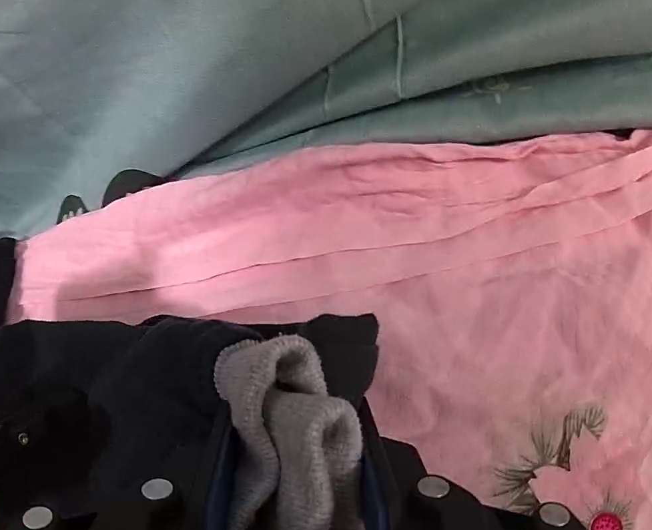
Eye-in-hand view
| farther of the spot at (407, 512) and the spot at (94, 302) | the spot at (94, 302) |
| farther of the spot at (165, 209) and the spot at (540, 316) | the spot at (165, 209) |
| farther of the spot at (622, 127) and the spot at (247, 455) | the spot at (622, 127) |
| distance from camera to the spot at (115, 416) | 7 inches |
